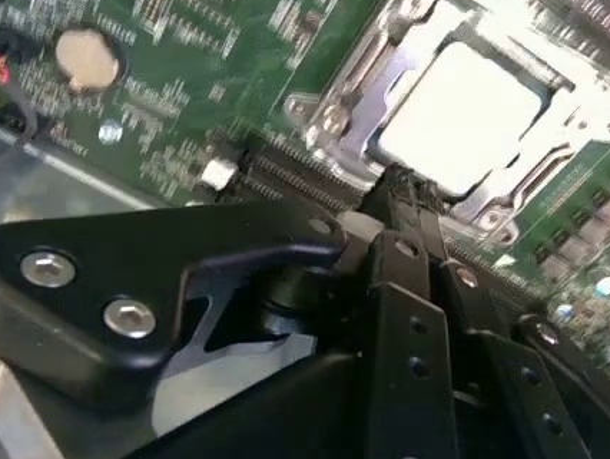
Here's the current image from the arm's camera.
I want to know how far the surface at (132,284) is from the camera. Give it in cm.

~7.8 cm

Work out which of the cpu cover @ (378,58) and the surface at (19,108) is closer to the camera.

the cpu cover @ (378,58)

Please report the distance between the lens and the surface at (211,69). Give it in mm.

~195 mm

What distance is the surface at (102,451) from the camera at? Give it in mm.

~67 mm

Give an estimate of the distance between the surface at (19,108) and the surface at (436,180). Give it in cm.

~14.8 cm

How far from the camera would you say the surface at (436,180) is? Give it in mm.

~199 mm

